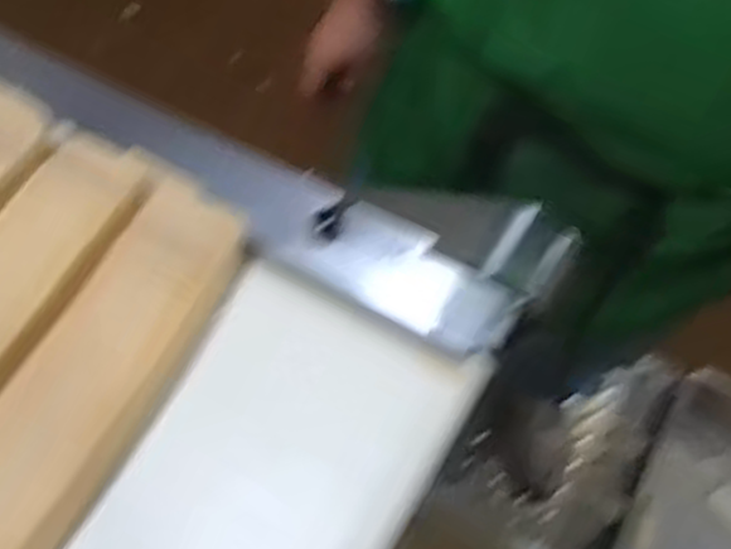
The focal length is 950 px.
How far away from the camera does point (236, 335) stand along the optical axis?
0.71 m

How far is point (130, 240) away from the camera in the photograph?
0.68 metres

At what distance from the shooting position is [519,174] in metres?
0.83

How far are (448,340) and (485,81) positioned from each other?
0.21 m

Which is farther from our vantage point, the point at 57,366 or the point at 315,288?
the point at 315,288

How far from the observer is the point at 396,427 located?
2.282 ft

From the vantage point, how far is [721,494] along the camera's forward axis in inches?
65.54

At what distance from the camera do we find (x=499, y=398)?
62.36 inches

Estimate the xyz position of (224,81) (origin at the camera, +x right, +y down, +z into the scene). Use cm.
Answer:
(-31.9, -43.9, 211.7)

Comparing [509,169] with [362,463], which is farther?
[509,169]

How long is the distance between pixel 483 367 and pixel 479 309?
4.3cm

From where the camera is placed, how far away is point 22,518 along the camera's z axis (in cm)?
56.4

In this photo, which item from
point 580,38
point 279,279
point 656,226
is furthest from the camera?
point 656,226

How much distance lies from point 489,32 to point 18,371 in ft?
1.42

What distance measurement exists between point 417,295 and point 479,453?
0.89m

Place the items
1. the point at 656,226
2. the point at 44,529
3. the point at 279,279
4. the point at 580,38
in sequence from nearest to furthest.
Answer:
the point at 44,529 → the point at 580,38 → the point at 279,279 → the point at 656,226

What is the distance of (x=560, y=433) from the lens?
5.199 ft

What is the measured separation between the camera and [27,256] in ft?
2.17

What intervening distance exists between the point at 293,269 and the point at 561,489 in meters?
1.01

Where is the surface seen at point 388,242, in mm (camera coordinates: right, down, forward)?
(17, -25, 757)

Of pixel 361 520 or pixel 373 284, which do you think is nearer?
pixel 361 520

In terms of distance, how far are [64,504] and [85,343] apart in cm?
10.7

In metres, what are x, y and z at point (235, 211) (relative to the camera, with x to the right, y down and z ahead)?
(-0.100, -0.048, 0.716)
